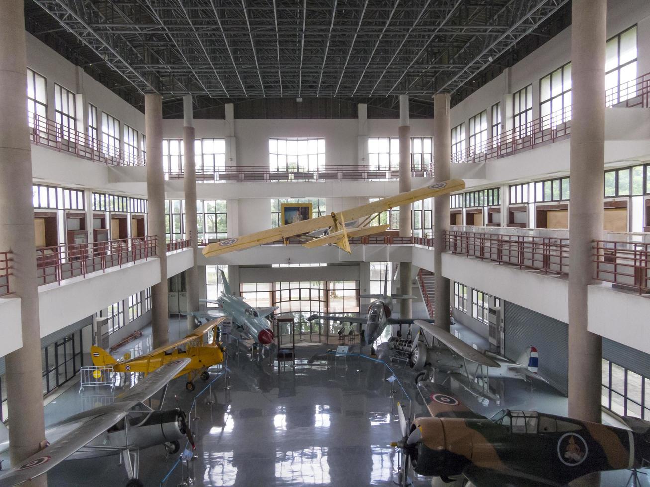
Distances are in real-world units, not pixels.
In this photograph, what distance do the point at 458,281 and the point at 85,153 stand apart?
19303 mm

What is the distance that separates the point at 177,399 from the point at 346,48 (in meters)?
17.4

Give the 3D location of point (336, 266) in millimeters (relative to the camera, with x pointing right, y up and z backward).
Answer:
(917, -1854, -36438)

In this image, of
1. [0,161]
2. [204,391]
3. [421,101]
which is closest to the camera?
[0,161]

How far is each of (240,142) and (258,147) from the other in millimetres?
1494

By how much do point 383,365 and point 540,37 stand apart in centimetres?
1818

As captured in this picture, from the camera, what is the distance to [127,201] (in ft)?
105

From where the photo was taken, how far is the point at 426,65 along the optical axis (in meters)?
22.1

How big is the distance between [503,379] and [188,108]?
22405 millimetres

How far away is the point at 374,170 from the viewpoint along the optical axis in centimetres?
3403

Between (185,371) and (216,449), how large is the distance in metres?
5.41

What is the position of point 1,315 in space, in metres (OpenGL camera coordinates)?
(-6.72, -1.49, -9.43)

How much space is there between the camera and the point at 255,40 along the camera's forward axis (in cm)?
2075

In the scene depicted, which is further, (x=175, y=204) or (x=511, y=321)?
(x=175, y=204)

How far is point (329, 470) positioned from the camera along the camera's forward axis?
1249 cm

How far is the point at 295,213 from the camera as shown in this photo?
34.6 m

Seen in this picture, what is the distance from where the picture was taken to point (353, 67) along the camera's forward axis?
23609 millimetres

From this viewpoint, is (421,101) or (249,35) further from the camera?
(421,101)

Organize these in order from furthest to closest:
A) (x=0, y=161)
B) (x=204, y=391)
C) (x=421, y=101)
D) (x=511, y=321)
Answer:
(x=421, y=101)
(x=511, y=321)
(x=204, y=391)
(x=0, y=161)

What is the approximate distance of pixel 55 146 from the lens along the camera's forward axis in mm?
20859

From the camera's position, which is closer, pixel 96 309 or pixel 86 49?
pixel 96 309

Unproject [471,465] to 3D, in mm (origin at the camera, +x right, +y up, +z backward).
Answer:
(3142, -4756, -9734)

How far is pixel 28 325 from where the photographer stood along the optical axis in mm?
10367
